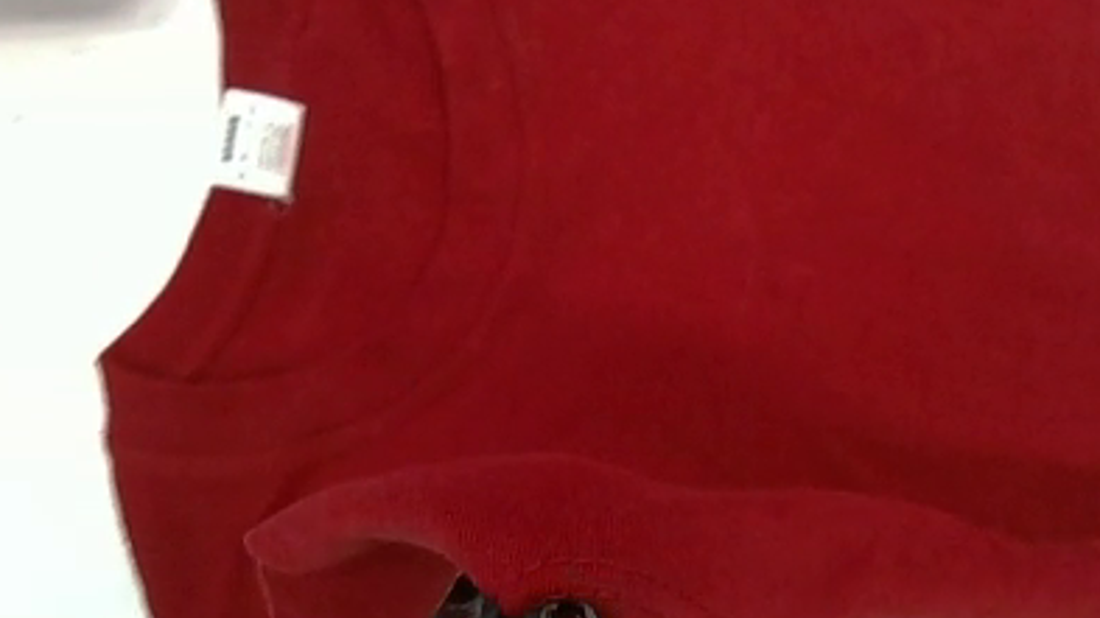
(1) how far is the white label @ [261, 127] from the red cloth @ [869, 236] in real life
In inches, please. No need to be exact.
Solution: 6
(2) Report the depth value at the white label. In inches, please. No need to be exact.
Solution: 11
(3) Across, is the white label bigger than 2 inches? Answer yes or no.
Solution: no
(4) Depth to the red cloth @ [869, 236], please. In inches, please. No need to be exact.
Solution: 12
